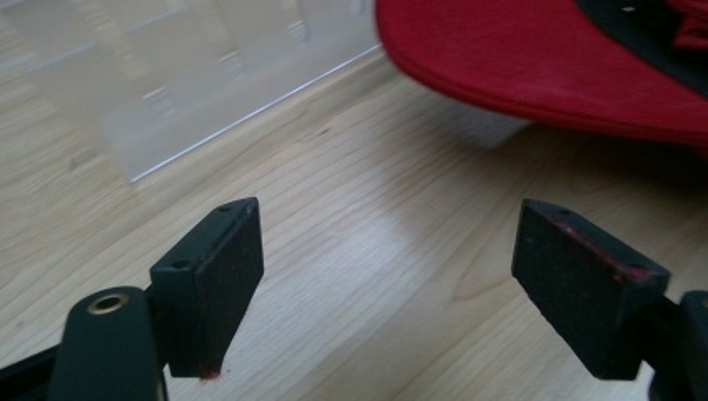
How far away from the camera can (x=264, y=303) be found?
0.143m

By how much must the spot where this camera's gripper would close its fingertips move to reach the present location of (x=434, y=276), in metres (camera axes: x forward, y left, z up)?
(0.031, -0.022, -0.024)

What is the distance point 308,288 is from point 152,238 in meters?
0.079

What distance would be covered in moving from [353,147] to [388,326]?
0.092 metres

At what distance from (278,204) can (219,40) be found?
0.263ft

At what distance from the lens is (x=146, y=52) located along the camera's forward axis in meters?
0.149

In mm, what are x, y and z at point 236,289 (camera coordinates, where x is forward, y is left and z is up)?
(77, 25, -19)

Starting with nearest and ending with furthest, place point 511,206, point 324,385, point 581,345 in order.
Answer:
1. point 581,345
2. point 324,385
3. point 511,206

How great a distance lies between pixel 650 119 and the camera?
4.51 inches

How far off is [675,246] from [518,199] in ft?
0.197

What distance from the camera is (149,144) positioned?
177 mm

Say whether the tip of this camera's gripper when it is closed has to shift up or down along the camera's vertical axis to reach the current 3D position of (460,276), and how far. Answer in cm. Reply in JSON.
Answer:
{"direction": "down", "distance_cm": 2.4}

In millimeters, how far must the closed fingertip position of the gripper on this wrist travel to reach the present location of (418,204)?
55

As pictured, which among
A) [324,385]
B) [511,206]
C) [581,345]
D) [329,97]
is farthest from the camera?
[329,97]

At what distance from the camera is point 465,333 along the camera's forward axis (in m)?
0.130

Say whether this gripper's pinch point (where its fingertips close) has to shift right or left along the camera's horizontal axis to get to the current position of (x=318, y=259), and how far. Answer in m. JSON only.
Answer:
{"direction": "left", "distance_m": 0.025}

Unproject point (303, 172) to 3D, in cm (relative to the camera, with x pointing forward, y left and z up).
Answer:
(17.9, 2.6, 1.5)

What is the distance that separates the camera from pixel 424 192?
166 mm

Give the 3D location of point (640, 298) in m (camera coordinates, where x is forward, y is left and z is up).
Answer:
(0.061, -0.049, -0.016)

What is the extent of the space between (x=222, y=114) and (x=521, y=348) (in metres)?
0.175

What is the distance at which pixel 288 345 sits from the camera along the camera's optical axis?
133mm

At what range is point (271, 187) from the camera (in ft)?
0.576

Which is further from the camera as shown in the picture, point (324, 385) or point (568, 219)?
point (324, 385)

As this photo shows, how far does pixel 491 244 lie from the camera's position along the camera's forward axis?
0.488ft

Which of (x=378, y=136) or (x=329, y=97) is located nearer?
(x=378, y=136)

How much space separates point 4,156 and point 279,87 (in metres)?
0.161

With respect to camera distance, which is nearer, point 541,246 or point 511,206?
point 541,246
